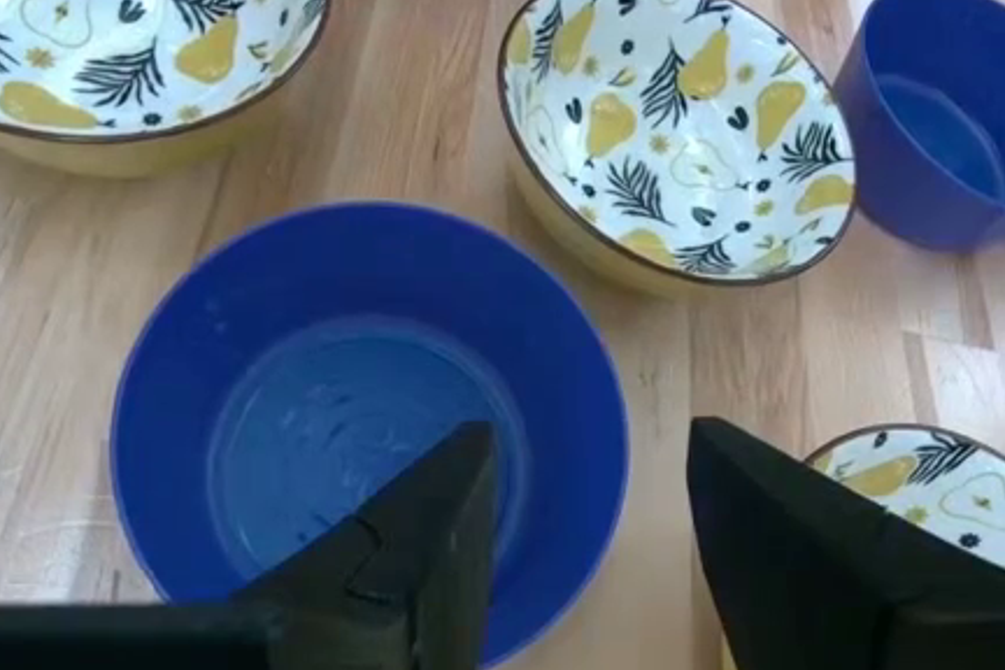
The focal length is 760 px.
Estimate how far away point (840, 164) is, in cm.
24.6
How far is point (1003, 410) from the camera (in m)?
0.288
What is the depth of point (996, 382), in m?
0.293
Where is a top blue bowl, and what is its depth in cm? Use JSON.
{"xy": [368, 329], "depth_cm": 22.8}
